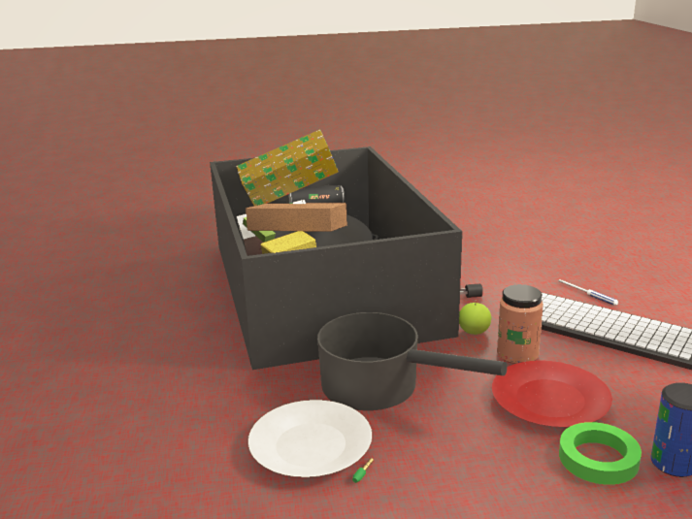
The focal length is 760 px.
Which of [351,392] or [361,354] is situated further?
[361,354]

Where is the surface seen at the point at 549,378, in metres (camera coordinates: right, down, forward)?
(0.354, 0.207, 1.311)

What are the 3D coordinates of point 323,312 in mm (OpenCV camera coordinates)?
(-40, 96, 1366)

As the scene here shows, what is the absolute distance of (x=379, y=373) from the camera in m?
1.220

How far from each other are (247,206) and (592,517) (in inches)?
44.89

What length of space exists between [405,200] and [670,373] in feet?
2.087

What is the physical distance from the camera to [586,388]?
1273 millimetres

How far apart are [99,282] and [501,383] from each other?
3.126 ft

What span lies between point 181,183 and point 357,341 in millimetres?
1201

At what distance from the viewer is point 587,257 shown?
1.783 metres

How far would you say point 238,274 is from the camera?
4.605 feet

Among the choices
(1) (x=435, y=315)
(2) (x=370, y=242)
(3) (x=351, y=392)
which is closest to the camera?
(3) (x=351, y=392)

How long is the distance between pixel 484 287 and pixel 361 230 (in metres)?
0.299

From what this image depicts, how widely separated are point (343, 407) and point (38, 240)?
1.137 m

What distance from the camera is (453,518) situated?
1.018m

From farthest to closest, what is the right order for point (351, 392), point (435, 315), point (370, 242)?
point (435, 315)
point (370, 242)
point (351, 392)

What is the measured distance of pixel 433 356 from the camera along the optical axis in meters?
1.207

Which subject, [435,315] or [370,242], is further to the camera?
[435,315]

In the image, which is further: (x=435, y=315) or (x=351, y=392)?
(x=435, y=315)

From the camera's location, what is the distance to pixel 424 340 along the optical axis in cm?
144.4

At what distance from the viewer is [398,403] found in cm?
126.2

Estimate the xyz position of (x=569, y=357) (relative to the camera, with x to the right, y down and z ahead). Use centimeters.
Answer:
(40.8, 17.9, 138.2)

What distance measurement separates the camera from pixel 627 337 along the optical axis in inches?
55.64
